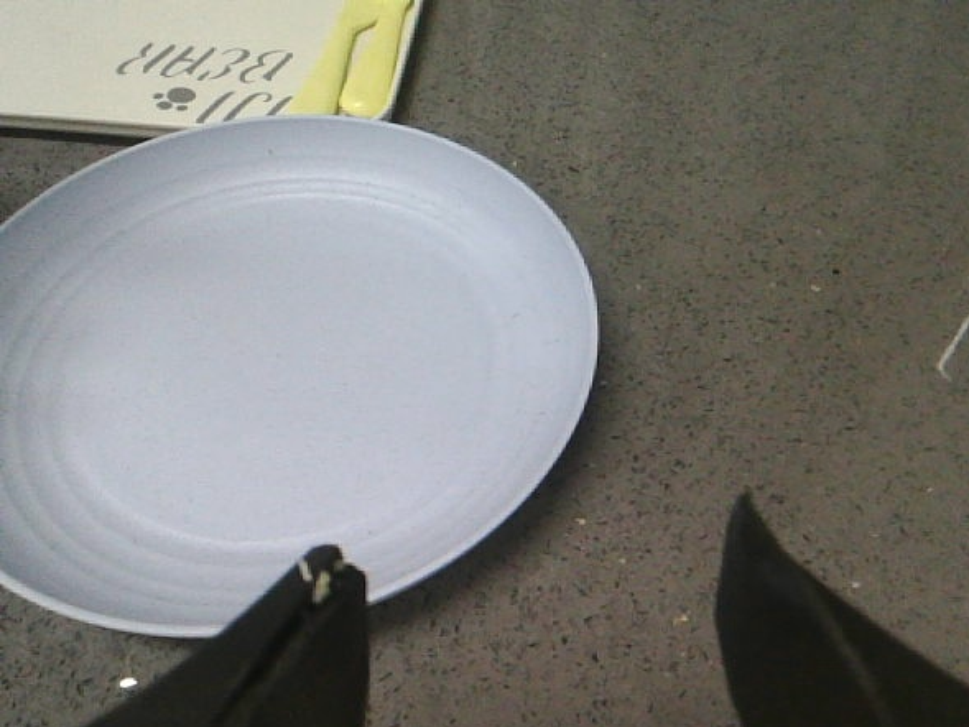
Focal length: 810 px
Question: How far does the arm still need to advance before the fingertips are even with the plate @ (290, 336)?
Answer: About 7.9 inches.

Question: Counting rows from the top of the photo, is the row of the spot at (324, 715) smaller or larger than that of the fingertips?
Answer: Larger.

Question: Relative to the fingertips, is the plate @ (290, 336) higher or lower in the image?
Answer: Higher.

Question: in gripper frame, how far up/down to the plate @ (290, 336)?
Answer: Down: 1.0 inches.

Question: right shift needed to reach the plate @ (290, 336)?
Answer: No.

